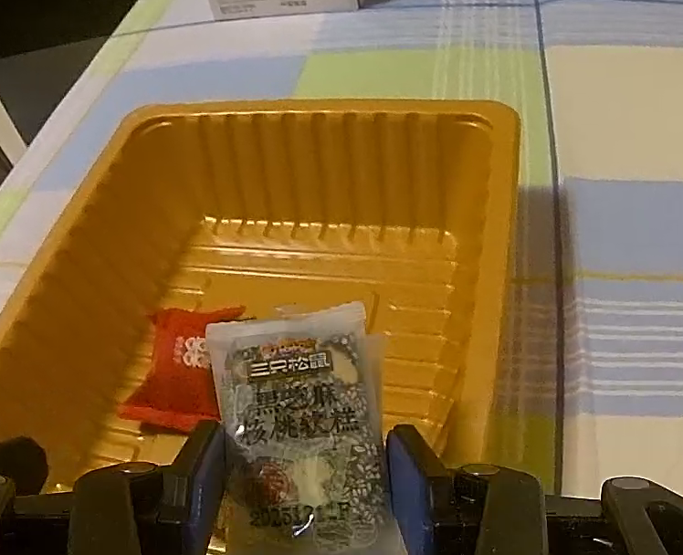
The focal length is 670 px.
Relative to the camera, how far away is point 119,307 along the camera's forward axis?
0.332 meters

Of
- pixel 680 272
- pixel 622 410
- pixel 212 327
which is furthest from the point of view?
pixel 680 272

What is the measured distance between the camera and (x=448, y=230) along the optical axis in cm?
35.3

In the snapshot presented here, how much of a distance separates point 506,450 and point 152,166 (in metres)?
0.237

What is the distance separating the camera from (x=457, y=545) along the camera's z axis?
0.306 ft

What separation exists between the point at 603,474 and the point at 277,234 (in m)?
0.213

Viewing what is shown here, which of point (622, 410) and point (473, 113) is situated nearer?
point (622, 410)

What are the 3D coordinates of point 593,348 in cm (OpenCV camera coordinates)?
(11.3, 3.2, 29.0)

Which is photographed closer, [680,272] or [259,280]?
[680,272]

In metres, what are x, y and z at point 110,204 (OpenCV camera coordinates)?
(-0.118, -0.037, 0.334)

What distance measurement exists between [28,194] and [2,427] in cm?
24.2

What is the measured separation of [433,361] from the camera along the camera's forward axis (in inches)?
11.98

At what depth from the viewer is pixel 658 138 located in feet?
1.216

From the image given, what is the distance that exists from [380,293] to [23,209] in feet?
0.883

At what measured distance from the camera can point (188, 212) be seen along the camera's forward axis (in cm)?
38.5

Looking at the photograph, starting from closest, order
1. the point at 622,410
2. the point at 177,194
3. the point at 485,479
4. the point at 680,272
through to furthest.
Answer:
the point at 485,479 < the point at 622,410 < the point at 680,272 < the point at 177,194

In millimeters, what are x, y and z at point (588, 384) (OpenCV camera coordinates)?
(107, 46, 279)

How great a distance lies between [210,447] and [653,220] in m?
0.285

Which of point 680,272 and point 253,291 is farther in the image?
point 253,291

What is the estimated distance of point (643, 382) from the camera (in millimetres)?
273

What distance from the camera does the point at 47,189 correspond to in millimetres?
450

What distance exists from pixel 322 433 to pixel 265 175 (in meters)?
0.243

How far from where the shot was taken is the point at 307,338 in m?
0.153
